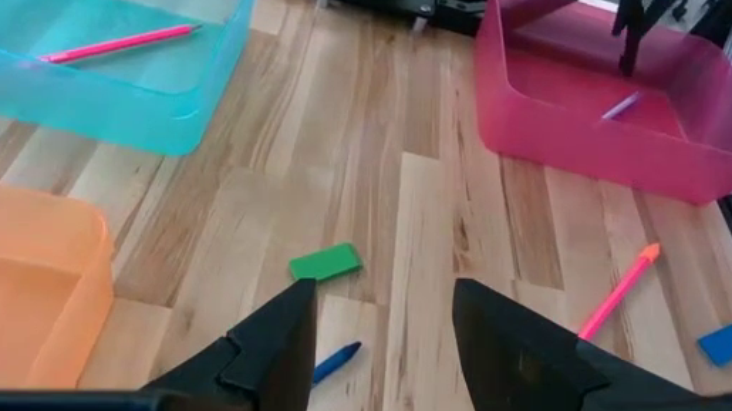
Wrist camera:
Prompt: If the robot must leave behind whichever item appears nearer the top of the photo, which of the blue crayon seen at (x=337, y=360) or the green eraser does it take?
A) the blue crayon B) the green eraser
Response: A) the blue crayon

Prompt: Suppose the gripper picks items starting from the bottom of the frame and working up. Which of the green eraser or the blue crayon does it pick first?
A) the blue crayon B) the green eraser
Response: A) the blue crayon

